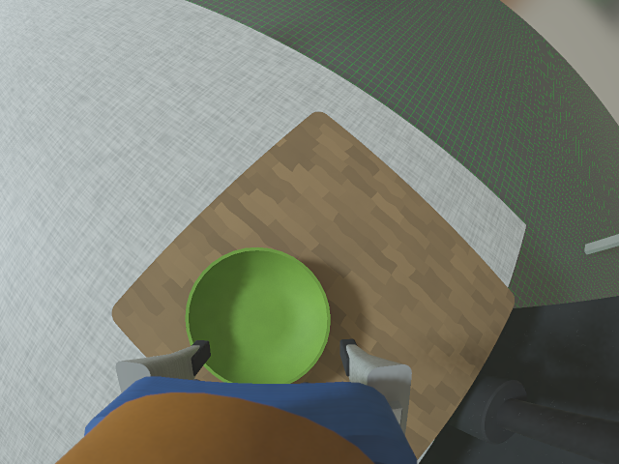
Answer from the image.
The difference in camera distance, point (492, 236) minus the bowl near (258, 317), is 81 mm.
From the camera's viewpoint, the closer of point (399, 84) and point (366, 157) is point (366, 157).
The front-to-back separation from point (256, 11) back to point (443, 20) is 382 mm.
Comparing point (73, 223) and point (599, 255), the more distant object is point (599, 255).
